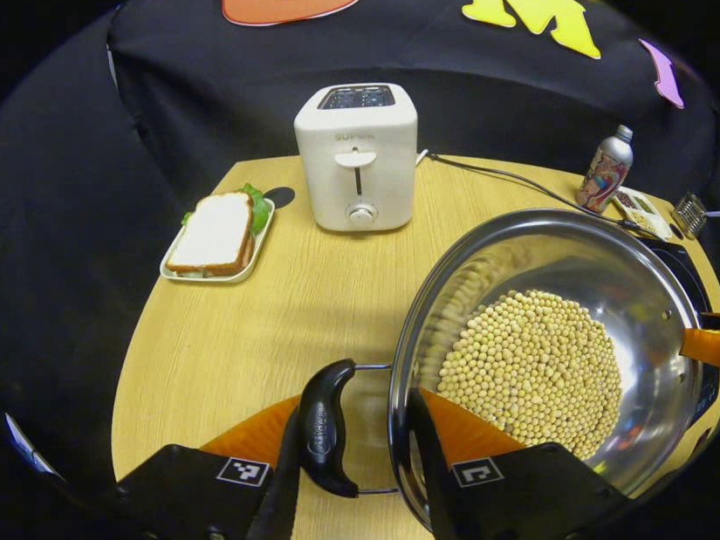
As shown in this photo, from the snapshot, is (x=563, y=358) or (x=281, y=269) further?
(x=281, y=269)

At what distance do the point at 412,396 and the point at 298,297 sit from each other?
0.175 m

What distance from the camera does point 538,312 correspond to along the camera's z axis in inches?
7.33

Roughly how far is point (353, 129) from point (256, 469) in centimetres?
24.4

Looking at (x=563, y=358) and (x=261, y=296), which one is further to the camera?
(x=261, y=296)

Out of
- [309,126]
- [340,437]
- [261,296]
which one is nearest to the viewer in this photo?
[340,437]

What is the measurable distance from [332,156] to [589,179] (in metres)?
0.394

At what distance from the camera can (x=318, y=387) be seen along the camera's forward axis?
0.381 feet

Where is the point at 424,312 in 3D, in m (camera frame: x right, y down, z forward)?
(0.032, 0.024, 0.132)

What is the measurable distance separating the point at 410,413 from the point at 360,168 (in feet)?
0.717

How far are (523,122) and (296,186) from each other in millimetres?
446

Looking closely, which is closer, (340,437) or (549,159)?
(340,437)

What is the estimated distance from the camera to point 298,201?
0.361m

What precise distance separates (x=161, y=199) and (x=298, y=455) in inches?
26.16

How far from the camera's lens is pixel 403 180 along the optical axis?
0.252m

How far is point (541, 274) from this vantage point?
0.189m

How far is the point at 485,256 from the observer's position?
16.4 cm

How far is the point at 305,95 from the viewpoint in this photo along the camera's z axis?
1.297ft

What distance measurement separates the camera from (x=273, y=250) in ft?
1.013

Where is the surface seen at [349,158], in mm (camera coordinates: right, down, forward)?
(-10, -111, 227)

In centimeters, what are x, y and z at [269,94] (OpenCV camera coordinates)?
(-16.4, -35.4, 38.5)

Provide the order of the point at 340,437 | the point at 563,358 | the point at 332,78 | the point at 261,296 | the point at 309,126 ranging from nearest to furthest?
the point at 340,437
the point at 563,358
the point at 309,126
the point at 261,296
the point at 332,78

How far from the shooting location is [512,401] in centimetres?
14.9
